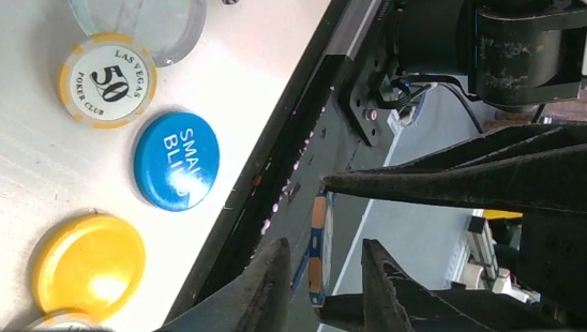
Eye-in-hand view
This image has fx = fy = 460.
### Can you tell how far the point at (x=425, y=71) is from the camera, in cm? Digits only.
38

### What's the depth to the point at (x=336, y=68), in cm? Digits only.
34

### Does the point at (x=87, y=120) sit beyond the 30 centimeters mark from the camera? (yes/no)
no

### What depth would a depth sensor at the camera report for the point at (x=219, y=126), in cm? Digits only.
26

